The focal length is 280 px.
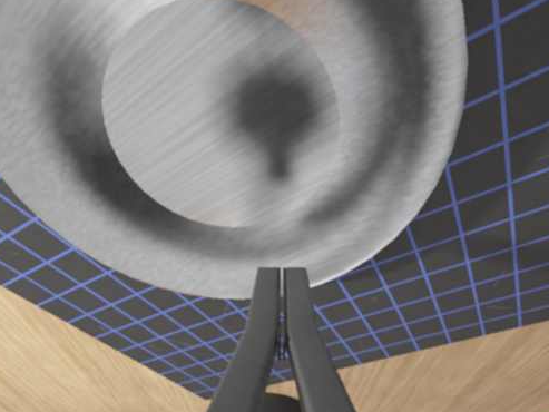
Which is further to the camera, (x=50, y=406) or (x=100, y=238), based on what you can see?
(x=50, y=406)

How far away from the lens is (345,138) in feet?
0.36

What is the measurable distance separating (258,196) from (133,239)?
63mm

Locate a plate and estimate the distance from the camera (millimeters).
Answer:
[224, 126], 109 millimeters

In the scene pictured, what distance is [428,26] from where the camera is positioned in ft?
0.26

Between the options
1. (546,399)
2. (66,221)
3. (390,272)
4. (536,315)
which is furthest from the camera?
(546,399)

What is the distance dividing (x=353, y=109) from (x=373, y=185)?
0.103 feet

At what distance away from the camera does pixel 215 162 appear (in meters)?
0.12

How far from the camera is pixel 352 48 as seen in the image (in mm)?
89

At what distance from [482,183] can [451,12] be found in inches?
3.29

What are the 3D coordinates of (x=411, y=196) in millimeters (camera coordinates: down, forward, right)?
(-4, 110, 53)

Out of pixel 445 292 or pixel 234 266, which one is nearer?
pixel 234 266

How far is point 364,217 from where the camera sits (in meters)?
0.12

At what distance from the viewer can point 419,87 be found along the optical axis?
89 millimetres

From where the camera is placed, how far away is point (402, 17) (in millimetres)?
78

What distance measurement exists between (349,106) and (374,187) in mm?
34

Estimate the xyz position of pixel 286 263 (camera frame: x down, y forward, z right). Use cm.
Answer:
(2.9, 14.0, 0.6)

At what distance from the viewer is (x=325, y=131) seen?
110 millimetres
